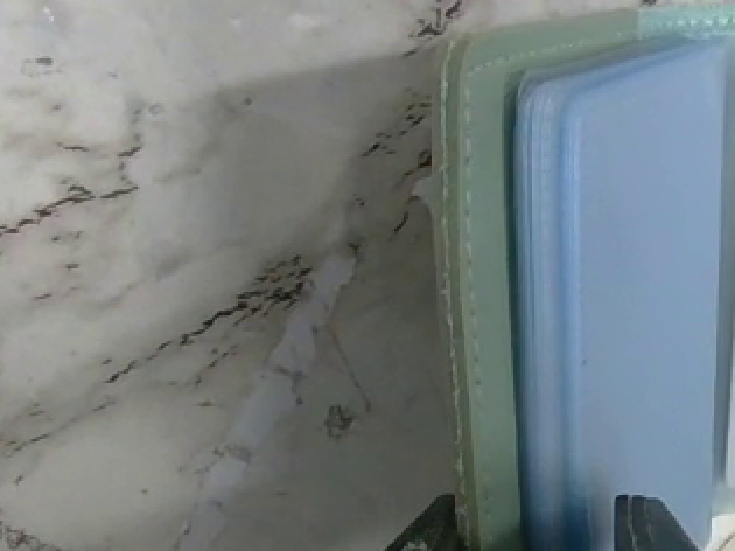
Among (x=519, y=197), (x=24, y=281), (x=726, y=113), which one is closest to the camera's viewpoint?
(x=519, y=197)

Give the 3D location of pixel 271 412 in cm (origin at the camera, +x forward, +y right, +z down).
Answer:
(15.8, -1.4, 2.1)

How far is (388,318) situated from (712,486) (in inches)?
2.55

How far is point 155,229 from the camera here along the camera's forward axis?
5.69 inches

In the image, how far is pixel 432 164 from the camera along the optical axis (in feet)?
0.520

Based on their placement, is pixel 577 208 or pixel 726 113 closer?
pixel 577 208

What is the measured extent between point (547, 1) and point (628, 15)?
0.52 inches

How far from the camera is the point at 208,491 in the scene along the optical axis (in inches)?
6.16

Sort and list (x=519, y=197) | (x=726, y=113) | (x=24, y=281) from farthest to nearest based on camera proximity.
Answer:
(x=726, y=113) → (x=24, y=281) → (x=519, y=197)

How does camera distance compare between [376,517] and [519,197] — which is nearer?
[519,197]

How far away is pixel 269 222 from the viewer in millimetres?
150

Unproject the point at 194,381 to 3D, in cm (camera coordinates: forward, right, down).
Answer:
(15.2, -2.4, 1.5)

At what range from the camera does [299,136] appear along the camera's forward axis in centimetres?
14.9

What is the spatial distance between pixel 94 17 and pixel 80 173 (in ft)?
0.062

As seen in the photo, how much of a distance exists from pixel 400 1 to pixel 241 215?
0.038 m

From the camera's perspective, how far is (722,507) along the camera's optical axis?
0.621ft

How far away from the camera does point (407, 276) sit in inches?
6.35

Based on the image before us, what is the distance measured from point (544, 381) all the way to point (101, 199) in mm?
61

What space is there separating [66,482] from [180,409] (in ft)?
0.058

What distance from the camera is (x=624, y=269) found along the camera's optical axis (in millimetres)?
132

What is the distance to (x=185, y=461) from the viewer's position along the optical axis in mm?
154

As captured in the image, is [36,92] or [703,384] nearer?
[36,92]

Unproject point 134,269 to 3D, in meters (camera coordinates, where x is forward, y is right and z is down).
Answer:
(0.145, -0.030, 0.000)
